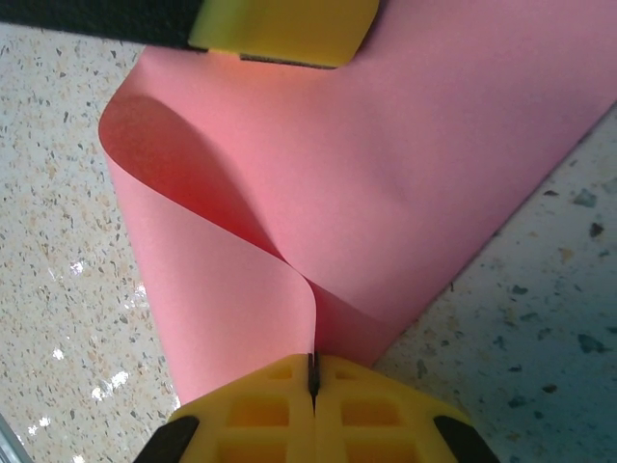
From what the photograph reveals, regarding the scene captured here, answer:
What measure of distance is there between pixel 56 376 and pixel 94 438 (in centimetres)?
3.4

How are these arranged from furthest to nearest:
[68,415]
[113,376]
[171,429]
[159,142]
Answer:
[68,415]
[113,376]
[159,142]
[171,429]

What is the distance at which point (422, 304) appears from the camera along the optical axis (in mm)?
82

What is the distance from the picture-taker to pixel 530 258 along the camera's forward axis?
0.232 feet

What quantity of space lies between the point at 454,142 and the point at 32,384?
22.5 centimetres

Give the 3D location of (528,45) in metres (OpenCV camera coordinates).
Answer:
(0.038, -0.033, 0.065)

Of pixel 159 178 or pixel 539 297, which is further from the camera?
pixel 159 178

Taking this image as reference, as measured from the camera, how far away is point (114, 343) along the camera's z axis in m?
0.146

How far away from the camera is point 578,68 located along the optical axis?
0.203 ft

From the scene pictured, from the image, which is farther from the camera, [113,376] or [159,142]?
[113,376]

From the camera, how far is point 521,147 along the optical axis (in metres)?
0.068

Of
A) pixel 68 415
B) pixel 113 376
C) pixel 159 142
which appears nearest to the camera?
pixel 159 142

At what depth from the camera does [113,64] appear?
119mm

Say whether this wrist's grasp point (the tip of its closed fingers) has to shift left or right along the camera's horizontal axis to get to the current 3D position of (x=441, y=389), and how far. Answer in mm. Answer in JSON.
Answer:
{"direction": "right", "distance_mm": 28}

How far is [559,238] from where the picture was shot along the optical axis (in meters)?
0.068

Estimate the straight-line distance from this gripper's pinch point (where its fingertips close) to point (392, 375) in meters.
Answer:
0.019

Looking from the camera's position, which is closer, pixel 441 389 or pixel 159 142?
pixel 441 389

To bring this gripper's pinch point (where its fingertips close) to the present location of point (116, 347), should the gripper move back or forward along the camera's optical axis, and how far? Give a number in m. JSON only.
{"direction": "forward", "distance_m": 0.052}

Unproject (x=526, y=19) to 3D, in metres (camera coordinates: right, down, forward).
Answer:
(0.037, -0.037, 0.064)

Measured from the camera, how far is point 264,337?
4.06 inches

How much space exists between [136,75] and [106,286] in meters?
0.078

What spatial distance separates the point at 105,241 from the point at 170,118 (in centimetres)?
5.9

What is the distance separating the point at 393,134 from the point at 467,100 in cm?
1.5

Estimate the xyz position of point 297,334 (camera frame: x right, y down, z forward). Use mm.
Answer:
(-3, 26, 98)

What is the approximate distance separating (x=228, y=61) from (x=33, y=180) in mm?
115

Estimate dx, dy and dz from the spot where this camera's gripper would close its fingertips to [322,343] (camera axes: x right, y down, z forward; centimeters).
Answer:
(0.2, -0.7, 0.1)

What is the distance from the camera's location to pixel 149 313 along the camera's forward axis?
13.1 cm
